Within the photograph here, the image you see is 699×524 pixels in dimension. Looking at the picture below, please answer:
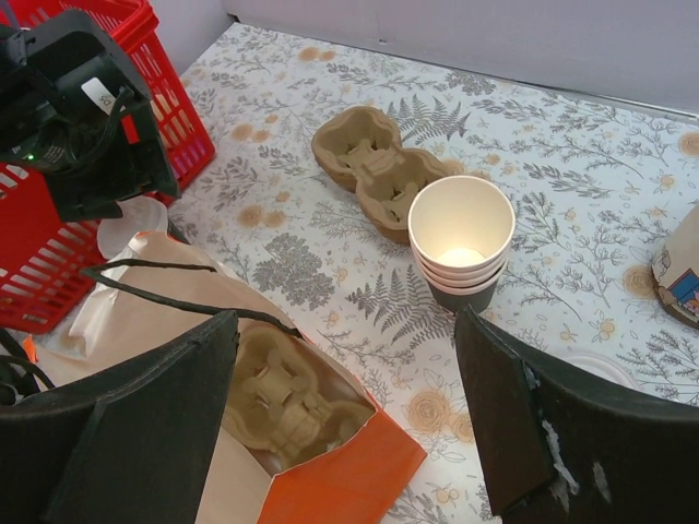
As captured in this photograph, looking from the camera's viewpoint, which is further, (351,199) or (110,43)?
(351,199)

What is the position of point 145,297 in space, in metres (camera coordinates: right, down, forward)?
(-0.137, 0.021, 0.286)

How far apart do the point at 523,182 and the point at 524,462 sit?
19.89 inches

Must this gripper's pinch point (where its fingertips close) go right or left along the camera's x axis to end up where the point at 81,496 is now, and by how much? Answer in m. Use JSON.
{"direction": "left", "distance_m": 0.040}

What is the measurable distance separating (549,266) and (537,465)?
1.439 ft

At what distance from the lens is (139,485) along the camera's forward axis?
81mm

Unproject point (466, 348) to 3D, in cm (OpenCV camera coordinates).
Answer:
(3.8, 2.6, 13.7)

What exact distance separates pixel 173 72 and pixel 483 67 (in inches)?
17.84

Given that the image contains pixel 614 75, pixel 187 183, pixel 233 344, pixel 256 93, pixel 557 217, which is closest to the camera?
pixel 233 344

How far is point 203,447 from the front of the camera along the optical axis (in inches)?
4.54

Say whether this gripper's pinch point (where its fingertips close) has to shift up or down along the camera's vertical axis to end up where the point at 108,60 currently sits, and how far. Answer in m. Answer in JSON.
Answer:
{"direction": "up", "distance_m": 0.163}

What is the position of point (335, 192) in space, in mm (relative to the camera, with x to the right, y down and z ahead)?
(-20, -104, 606)

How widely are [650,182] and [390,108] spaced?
36.2cm

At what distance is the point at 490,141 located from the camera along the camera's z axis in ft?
1.911

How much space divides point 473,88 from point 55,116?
21.30 inches

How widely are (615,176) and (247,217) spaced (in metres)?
0.484

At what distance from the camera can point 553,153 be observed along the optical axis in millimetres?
550

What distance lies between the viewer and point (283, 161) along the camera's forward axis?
2.166 ft

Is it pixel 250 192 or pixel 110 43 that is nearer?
pixel 110 43

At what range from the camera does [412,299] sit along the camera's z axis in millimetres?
502

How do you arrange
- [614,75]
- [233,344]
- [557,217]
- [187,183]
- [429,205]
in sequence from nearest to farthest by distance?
[233,344] < [429,205] < [557,217] < [614,75] < [187,183]

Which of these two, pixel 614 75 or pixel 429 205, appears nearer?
pixel 429 205

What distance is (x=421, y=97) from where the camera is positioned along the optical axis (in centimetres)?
65.5

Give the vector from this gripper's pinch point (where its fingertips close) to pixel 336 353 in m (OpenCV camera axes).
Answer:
(-0.014, 0.080, 0.344)

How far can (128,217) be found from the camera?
1.694 feet

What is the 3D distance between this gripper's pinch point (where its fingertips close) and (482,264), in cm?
21.6

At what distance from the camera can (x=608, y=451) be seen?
62 millimetres
